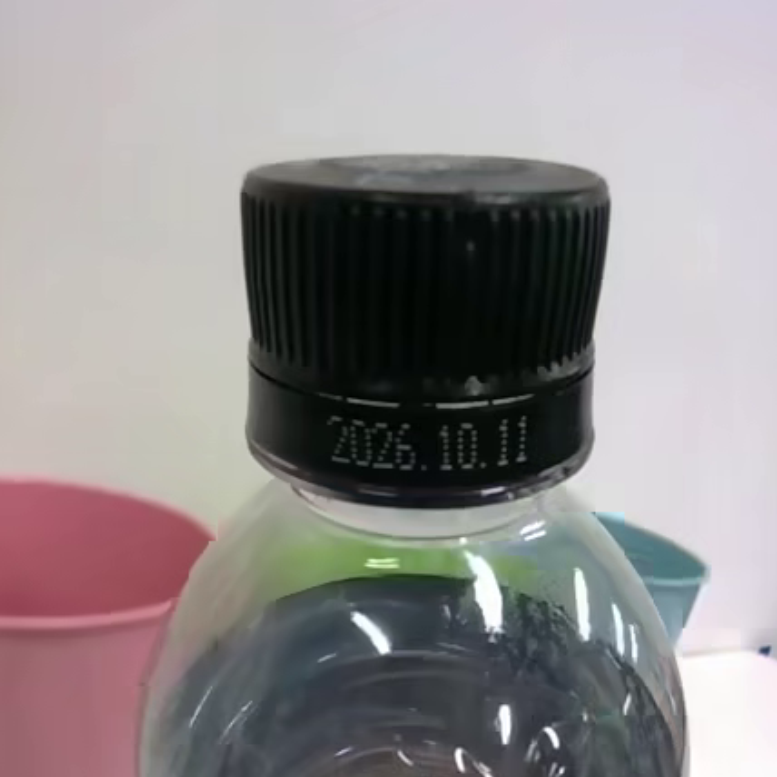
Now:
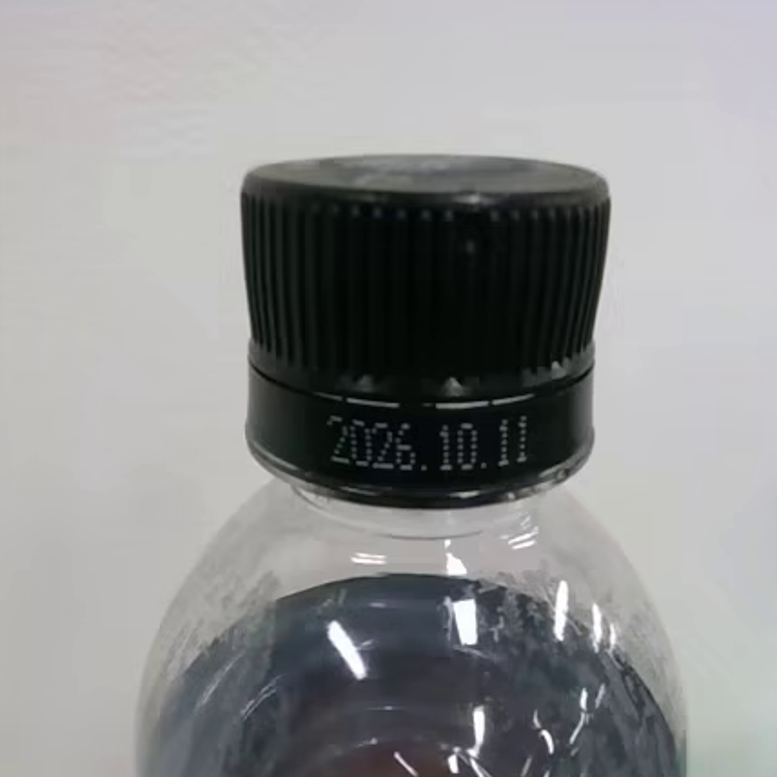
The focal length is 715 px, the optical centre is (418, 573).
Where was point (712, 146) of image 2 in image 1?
[383, 39]
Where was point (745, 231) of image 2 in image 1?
[405, 105]
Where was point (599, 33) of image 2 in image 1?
out of view
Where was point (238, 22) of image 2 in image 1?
out of view
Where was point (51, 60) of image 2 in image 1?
out of view
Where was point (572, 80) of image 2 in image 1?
out of view
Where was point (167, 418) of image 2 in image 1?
out of view
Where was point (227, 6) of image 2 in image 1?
out of view
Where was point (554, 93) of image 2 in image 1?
out of view
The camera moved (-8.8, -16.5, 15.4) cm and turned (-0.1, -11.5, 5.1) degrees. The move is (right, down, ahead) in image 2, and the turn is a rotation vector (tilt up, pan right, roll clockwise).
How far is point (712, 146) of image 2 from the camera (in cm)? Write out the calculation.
Match in image 1: (383, 39)
Lens distortion: small
With the camera's turn undone = (383, 39) rotated by (0.1, 11.5, -5.1) degrees = (479, 34)
Disparity in x = 479 - 712 = -233 px
Pixels from centre = 479 - 418 = 61 px
Depth = (focal length × move right - pixels from centre × move ahead) / disparity = (715 × (-8.8) - 61 × 15.4) / (-233) = (-6292 - 939.4) / (-233) = -7231.4 / (-233) = 31.0 cm
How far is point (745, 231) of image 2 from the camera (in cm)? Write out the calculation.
Match in image 1: (405, 105)
Lens distortion: small
With the camera's turn undone = (405, 105) rotated by (0.1, 11.5, -5.1) degrees = (507, 95)
Disparity in x = 507 - 745 = -238 px
Pixels from centre = 507 - 418 = 89 px
Depth = (focal length × move right - pixels from centre × move ahead) / disparity = (715 × (-8.8) - 89 × 15.4) / (-238) = (-6292 - 1370.6) / (-238) = -7662.6 / (-238) = 32.2 cm
